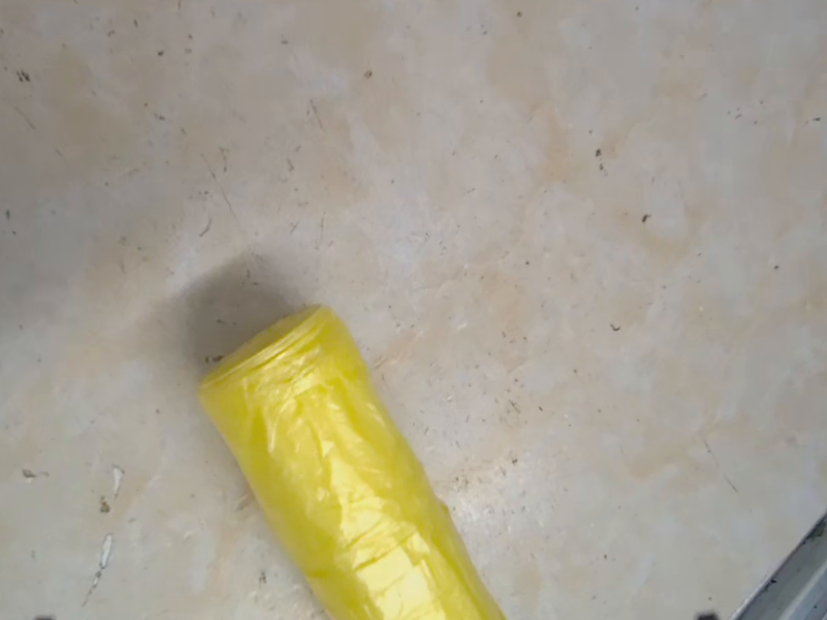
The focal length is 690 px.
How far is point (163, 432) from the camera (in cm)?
28.1
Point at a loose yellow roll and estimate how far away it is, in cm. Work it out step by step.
Position in the image: (351, 521)
Edge pixels: (301, 572), (436, 496)
Size in the image = √((436 − 301)² + (572 − 496)²) = 155 px
Real size ≈ 5.7 cm
Distance from the camera = focal length × real size / size in the image = 690 × 5.7 / 155 = 25.4 cm
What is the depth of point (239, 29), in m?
0.311
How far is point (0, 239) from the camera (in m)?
0.271
